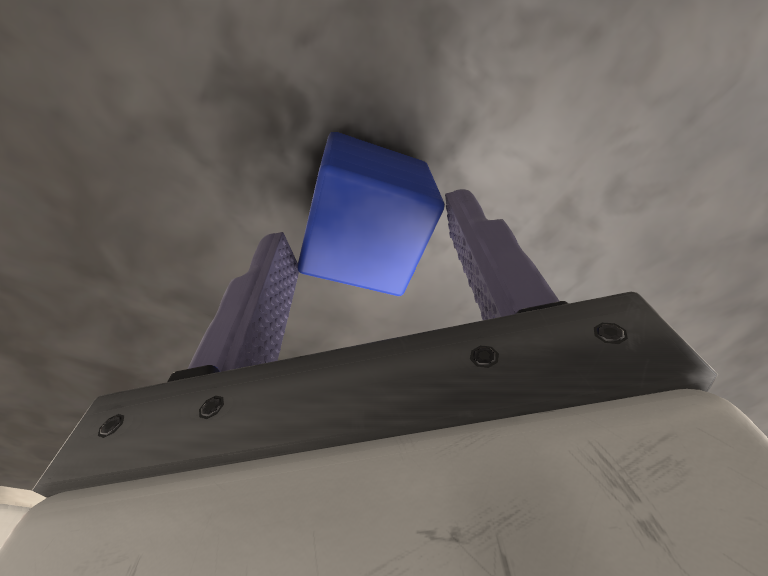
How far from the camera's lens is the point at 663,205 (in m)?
0.195

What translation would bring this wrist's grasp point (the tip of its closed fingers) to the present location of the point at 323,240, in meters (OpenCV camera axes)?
(-0.018, 0.005, -0.009)

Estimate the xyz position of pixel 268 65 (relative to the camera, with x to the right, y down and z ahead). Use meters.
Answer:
(-0.048, -0.093, 0.146)

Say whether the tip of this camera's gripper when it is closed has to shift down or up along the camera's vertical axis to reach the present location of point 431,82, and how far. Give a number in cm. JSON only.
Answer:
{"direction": "up", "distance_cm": 6.6}

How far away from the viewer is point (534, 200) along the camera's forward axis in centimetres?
19.0

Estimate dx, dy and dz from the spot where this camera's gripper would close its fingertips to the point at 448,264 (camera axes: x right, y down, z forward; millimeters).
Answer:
(46, 9, 62)

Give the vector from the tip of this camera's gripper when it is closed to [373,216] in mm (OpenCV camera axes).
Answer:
(3, -4, -15)

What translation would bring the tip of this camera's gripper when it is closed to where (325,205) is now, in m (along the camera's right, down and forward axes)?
(-0.015, -0.007, -0.019)

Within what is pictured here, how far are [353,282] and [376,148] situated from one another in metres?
0.063

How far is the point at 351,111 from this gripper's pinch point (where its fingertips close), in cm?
5.7

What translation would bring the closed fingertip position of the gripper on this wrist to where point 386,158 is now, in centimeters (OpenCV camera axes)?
(0.8, -3.3, 0.3)

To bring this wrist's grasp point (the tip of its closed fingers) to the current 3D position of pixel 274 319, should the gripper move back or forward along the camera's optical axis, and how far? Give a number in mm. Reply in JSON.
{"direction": "back", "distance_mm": 29}

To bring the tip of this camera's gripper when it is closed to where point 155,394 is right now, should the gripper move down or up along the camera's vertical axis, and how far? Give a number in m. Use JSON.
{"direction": "down", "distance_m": 0.045}

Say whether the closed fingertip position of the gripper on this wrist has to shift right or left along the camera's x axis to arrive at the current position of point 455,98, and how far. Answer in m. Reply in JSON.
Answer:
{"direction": "right", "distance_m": 0.039}

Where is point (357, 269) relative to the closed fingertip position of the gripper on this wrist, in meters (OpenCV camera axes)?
(-0.005, 0.016, 0.000)

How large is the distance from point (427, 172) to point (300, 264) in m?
0.070

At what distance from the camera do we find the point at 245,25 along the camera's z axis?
137 mm

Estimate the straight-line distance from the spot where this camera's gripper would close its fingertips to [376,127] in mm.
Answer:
52

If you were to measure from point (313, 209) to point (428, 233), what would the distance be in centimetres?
4.6

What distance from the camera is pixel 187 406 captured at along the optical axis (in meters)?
0.066
